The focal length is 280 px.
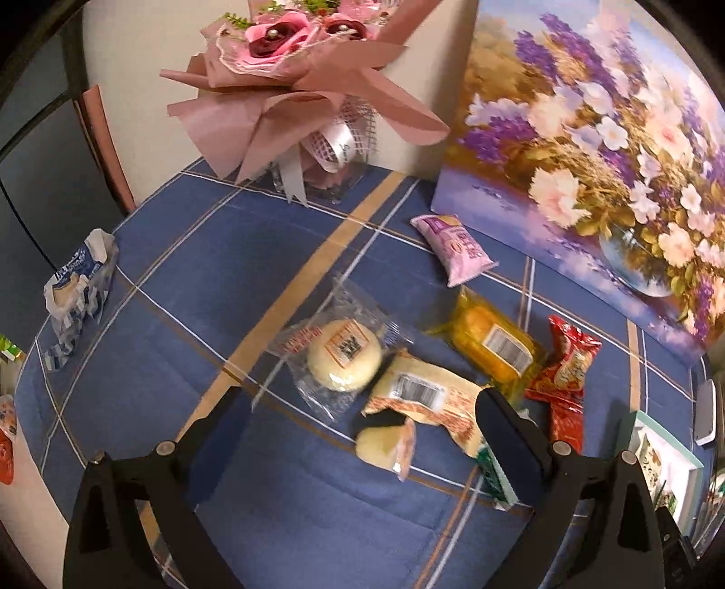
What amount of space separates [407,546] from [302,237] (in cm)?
33.7

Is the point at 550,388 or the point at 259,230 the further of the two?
the point at 259,230

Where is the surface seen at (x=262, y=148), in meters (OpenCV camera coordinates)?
(-0.100, -0.164, 0.234)

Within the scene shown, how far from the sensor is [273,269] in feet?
0.969

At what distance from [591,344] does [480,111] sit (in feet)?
0.919

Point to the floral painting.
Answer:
(589,150)

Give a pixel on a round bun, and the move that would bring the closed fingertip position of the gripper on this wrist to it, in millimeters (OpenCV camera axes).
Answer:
(345, 354), offset (-12, -3, 69)

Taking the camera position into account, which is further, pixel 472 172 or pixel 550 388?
pixel 472 172

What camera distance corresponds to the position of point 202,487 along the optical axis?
2.27 inches

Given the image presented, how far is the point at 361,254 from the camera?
1.022ft

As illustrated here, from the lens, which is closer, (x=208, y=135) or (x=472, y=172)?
(x=208, y=135)

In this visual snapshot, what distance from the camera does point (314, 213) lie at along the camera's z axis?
34.9 centimetres

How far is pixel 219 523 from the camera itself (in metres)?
0.155

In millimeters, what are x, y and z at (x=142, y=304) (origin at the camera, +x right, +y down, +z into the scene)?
(-268, -8, 264)

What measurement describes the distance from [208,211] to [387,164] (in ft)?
0.975

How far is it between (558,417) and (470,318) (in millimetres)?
131

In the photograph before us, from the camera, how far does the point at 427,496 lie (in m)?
0.179

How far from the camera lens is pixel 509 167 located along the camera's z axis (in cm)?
26.8

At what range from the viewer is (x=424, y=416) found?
19.1cm
